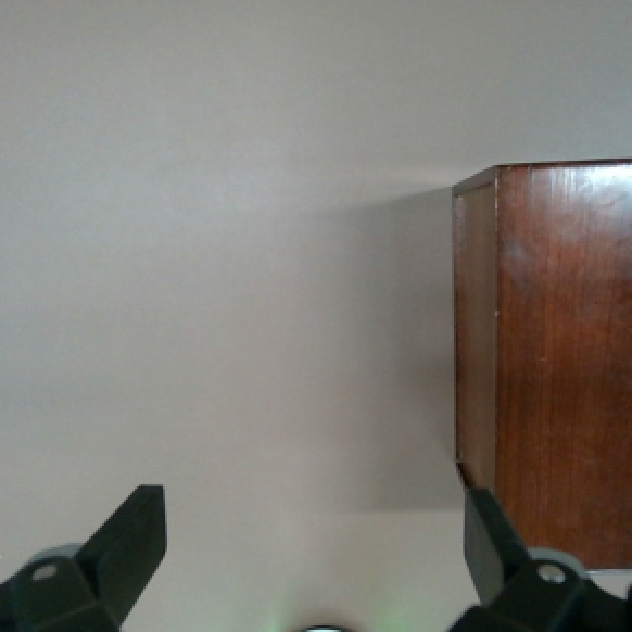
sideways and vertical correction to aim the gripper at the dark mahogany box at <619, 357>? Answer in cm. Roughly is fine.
Slide 23 centimetres right and 1 centimetre up.

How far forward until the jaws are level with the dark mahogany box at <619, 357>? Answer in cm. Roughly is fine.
Still 24 centimetres.

